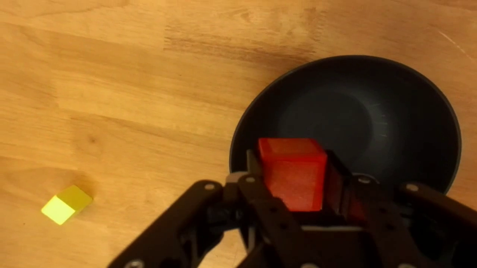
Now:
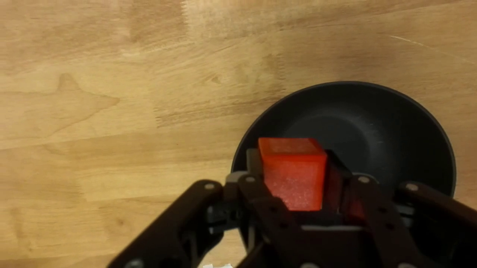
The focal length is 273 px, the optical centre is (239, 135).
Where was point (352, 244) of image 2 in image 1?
on the gripper
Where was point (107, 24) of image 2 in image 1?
out of view
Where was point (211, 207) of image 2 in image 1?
on the gripper
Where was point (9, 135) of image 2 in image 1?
out of view
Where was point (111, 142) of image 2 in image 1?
[105, 49]
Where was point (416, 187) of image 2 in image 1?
on the gripper
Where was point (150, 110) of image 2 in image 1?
[161, 27]
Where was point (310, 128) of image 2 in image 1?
[324, 101]
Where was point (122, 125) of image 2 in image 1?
[123, 34]
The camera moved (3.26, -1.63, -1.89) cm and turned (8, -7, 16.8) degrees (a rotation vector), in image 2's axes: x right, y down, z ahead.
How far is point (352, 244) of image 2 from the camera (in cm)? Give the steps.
In image 1: it moves with the camera, so can't triangulate
Estimated depth ~ 8.9 cm
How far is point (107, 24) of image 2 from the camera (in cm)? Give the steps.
In image 1: out of view, so can't triangulate
Estimated depth ~ 26.1 cm
